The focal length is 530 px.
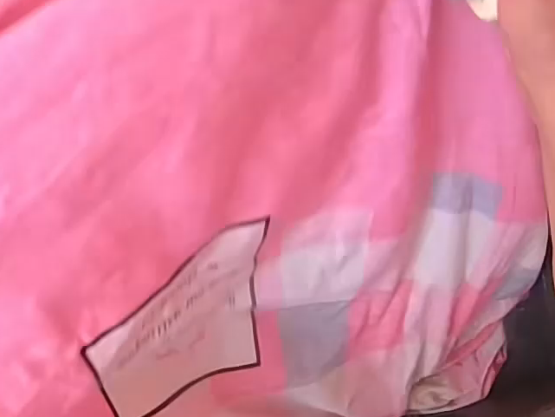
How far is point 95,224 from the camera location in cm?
23.2

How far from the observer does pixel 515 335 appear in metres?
0.605

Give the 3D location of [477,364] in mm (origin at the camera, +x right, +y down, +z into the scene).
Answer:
(240, 168, 574)

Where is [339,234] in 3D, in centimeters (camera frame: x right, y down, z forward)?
(4.7, 1.9, 40.1)

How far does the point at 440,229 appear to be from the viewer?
444 mm

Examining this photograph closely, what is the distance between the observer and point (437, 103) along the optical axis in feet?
1.154

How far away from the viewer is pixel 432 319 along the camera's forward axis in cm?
50.2

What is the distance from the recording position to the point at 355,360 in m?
0.500

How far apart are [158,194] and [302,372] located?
11.11 inches

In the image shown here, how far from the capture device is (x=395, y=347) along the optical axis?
515 millimetres

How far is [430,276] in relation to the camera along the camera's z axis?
473 mm

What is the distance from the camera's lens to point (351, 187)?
1.233 feet

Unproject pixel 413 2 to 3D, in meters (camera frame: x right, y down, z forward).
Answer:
(0.080, -0.119, 0.282)
